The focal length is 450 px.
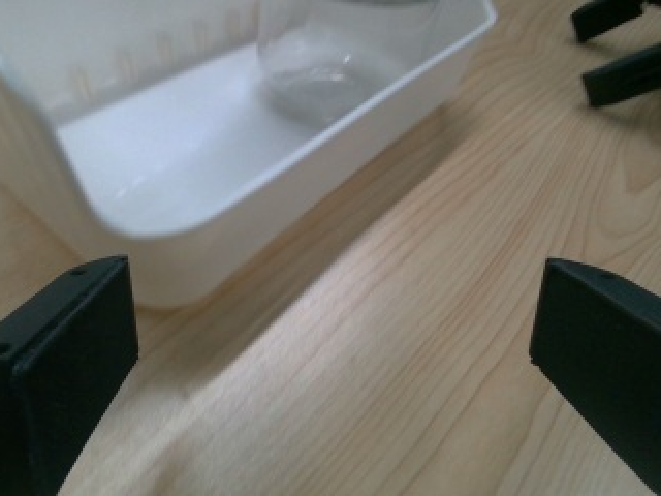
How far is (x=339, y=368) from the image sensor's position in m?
0.151

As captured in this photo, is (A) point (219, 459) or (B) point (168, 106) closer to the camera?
(A) point (219, 459)

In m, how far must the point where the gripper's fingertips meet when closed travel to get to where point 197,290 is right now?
0.053

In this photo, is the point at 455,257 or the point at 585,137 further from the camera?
the point at 585,137

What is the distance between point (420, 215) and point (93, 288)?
0.152 metres

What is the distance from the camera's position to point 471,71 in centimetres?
29.6

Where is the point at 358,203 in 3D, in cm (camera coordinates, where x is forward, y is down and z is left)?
(20.1, -2.0, -1.2)

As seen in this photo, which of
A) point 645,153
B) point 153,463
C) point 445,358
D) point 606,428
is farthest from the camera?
point 645,153

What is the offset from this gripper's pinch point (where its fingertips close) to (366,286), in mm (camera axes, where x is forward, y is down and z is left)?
(60, 7, -13)

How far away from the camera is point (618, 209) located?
0.227 meters

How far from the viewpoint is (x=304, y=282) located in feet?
0.558

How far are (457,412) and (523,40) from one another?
0.299 m

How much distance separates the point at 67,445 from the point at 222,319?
8.8 centimetres

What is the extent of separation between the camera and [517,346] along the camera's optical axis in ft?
0.549

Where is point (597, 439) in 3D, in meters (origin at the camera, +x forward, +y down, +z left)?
(0.150, 0.061, -0.085)

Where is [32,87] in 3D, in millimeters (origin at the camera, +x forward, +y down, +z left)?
(187, -71, 132)

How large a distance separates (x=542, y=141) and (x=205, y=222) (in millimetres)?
212

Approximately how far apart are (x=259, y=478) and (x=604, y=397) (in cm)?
9.1

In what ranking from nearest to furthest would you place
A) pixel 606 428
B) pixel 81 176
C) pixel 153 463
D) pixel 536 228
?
pixel 606 428
pixel 153 463
pixel 81 176
pixel 536 228

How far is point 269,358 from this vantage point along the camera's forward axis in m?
0.149

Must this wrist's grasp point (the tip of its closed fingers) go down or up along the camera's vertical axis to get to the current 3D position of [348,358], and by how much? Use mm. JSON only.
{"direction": "down", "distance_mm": 30}

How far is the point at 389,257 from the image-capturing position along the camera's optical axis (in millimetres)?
184

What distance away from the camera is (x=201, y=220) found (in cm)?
11.4

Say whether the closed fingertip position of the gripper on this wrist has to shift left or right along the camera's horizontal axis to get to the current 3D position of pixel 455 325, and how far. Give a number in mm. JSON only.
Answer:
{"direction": "right", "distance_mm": 45}

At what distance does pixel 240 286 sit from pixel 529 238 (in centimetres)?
12.8

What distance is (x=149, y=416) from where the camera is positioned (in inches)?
5.15
